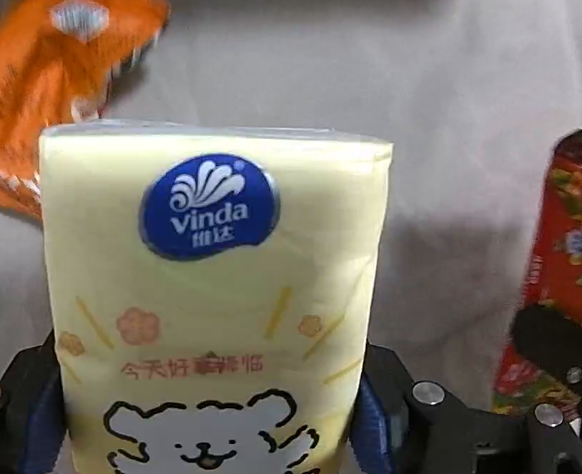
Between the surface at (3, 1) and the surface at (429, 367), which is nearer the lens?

The surface at (3, 1).

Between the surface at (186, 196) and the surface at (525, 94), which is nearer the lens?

The surface at (186, 196).

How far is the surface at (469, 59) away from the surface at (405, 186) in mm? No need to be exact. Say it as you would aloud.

Seventy-five millimetres.

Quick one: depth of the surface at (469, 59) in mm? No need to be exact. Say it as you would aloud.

One hundred ninety-five millimetres.

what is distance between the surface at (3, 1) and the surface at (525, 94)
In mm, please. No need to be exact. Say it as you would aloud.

Two hundred sixty-four millimetres.

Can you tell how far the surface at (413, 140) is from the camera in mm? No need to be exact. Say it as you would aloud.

One hundred ninety-one millimetres.

